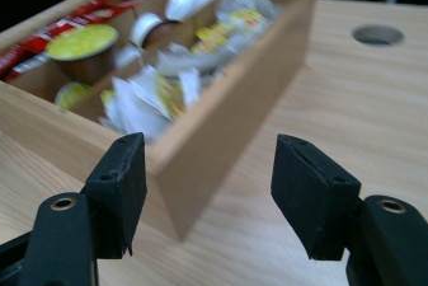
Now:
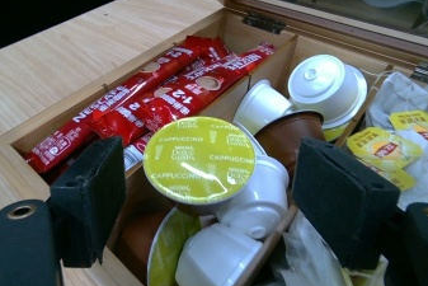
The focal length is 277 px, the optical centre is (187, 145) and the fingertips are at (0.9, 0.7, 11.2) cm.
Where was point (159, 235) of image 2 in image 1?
[63, 92]
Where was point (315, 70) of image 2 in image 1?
out of view
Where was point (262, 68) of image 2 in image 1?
[145, 4]
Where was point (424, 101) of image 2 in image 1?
[252, 2]
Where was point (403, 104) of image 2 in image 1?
[239, 7]
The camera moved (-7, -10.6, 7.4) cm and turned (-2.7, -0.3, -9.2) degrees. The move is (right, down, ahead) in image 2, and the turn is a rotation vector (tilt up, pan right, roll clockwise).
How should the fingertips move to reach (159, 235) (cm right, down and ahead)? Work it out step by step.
In image 1: (63, 92)
Lens distortion: small
Without the rotation = (63, 92) rotated by (2.7, 0.3, 9.2) degrees = (74, 59)
Shift in y = 59 - 235 = -176 px
Pixels from centre = 59 - 145 = -86 px
Depth = (focal length * move down - pixels from centre * move ahead) / shift = (277 * (-10.6) - (-86) * 7.4) / (-176) = (-2936.2 - (-636.4)) / (-176) = -2299.8 / (-176) = 13.1 cm
Right of the camera = (x - centre x) * depth / focal length = (159 - 187) * 13.1 / 277 = -1.3 cm
Down from the camera = (y - centre y) * depth / focal length = (235 - 145) * 13.1 / 277 = 4.3 cm
Offset = (right, down, depth) - fingertips = (-1.3, 4.3, 13.1) - (0.9, 0.7, 11.2) = (-2.2, 3.6, 1.9) cm
Between the fingers? no
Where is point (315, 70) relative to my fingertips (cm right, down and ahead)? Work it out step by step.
In image 1: out of view, so can't triangulate
Estimated depth: about 18.3 cm
Right of the camera = (x - centre x) * depth / focal length = (315 - 187) * 18.3 / 277 = 8.5 cm
Down from the camera = (y - centre y) * depth / focal length = (70 - 145) * 18.3 / 277 = -5.0 cm
Offset = (right, down, depth) - fingertips = (8.5, -5.0, 18.3) - (0.9, 0.7, 11.2) = (7.6, -5.7, 7.1) cm
Between the fingers? no
